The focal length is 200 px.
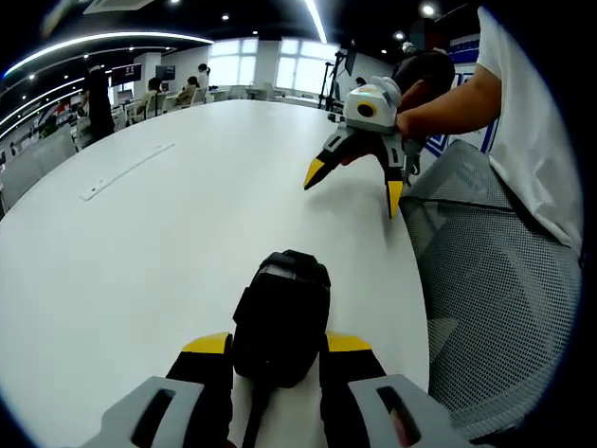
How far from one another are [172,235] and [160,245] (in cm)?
2.2

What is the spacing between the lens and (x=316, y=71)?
420.4 cm

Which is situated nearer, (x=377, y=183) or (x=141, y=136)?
(x=377, y=183)

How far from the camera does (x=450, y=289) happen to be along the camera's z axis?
7.85 inches

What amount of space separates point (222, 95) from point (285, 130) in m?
4.995

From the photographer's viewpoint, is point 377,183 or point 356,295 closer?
point 356,295

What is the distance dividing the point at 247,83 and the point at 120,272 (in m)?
6.157

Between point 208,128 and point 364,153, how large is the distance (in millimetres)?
560

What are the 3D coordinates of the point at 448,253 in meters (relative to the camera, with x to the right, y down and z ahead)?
(0.222, 0.039, 0.234)

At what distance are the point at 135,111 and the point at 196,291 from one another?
360.2 cm

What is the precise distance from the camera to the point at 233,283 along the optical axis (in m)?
0.184

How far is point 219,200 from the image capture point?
284 mm

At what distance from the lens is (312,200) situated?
12.79 inches

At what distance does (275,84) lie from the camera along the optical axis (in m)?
4.582

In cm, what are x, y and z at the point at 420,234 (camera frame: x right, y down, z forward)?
(21.8, 1.6, 31.2)

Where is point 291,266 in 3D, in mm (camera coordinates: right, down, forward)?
(-4, 22, 102)

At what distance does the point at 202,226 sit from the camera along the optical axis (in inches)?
9.28

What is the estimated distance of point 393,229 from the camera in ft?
1.001

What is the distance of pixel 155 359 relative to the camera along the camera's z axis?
0.347 feet

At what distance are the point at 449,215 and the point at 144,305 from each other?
427 mm

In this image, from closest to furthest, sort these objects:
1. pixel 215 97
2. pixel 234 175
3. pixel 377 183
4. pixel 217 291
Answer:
pixel 217 291
pixel 234 175
pixel 377 183
pixel 215 97

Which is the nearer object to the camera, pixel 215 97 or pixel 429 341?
pixel 429 341

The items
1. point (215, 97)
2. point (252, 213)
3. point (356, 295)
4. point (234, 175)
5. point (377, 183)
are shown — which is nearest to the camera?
point (356, 295)
